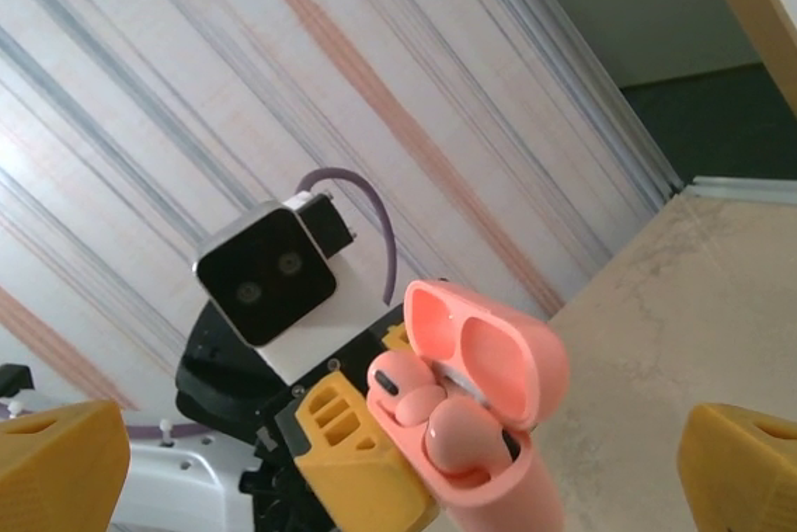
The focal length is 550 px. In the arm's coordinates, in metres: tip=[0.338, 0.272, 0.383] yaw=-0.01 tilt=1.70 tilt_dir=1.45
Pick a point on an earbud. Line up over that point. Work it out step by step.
Earbud: pixel (465, 441)
Where the gripper would land: (485, 516)
Offset right in the picture ≈ 0.003 m
Offset up in the picture ≈ 0.009 m
Picture right, in the arm's axes = (cos(yaw), sin(yaw)) = (cos(-0.01), sin(-0.01)) = (1.000, -0.010)
Picture up, in the arm's axes = (-sin(yaw), cos(yaw)) = (0.010, 1.000)
Move = offset right × picture right + offset up × picture up = 0.003 × (1.000, -0.010) + 0.009 × (0.010, 1.000) = (0.003, 0.009) m
Target = tip + move = (0.338, 0.272) + (0.003, 0.009) = (0.341, 0.281) m
Distance to move = √(0.003² + 0.009²) = 0.009 m
Already lined up (within 0.02 m)? 0.009 < 0.02, so yes
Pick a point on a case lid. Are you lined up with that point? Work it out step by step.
Case lid: pixel (511, 357)
Where the gripper would land: (485, 516)
Offset right in the picture ≈ 0.020 m
Offset up in the picture ≈ 0.015 m
Picture right, in the arm's axes = (cos(yaw), sin(yaw)) = (cos(-0.01), sin(-0.01)) = (1.000, -0.010)
Picture up, in the arm's axes = (-sin(yaw), cos(yaw)) = (0.010, 1.000)
Move = offset right × picture right + offset up × picture up = 0.020 × (1.000, -0.010) + 0.015 × (0.010, 1.000) = (0.020, 0.015) m
Target = tip + move = (0.338, 0.272) + (0.020, 0.015) = (0.358, 0.287) m
Distance to move = √(0.020² + 0.015²) = 0.025 m
Lined up (within 0.02 m)? 0.025 ≥ 0.02, so no
